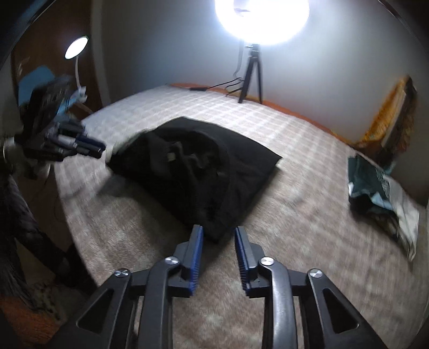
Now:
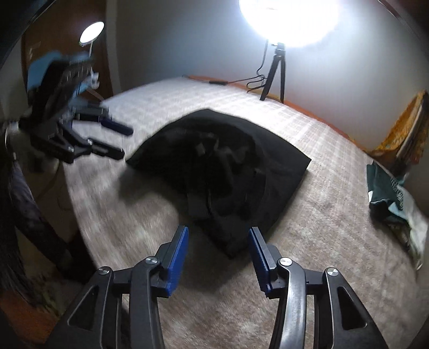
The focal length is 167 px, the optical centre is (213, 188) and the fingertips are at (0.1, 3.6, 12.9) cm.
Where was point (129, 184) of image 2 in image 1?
[110, 192]
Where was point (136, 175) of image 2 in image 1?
[116, 184]
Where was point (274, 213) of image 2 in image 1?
[237, 212]
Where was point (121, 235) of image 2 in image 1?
[104, 238]
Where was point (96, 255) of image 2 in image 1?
[85, 256]
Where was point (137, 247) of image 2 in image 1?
[117, 247]
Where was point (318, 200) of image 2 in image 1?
[287, 197]
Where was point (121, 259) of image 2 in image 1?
[104, 258]
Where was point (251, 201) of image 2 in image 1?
[215, 202]
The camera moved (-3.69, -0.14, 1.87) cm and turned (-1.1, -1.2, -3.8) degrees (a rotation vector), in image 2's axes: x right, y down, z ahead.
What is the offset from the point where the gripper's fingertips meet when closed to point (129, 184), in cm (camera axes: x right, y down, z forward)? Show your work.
In image 1: (110, 192)
Lens distortion: too large to triangulate
Estimated depth ≈ 19.6 cm
Right of the camera ≈ -10.9 cm
Down from the camera ≈ -0.6 cm
From the fingertips = (right, down, depth) - fingertips = (-10.9, -0.6, 19.6) - (0.1, 3.6, 12.9) = (-11.0, -4.2, 6.7) cm
Between the fingers? no
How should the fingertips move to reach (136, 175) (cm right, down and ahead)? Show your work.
In image 1: (116, 184)
Lens distortion: too large to triangulate
Estimated depth ≈ 20.4 cm
Right of the camera ≈ -10.2 cm
Down from the camera ≈ -1.8 cm
From the fingertips = (right, down, depth) - fingertips = (-10.2, -1.8, 20.4) - (0.1, 3.6, 12.9) = (-10.3, -5.4, 7.5) cm
Between the fingers? no
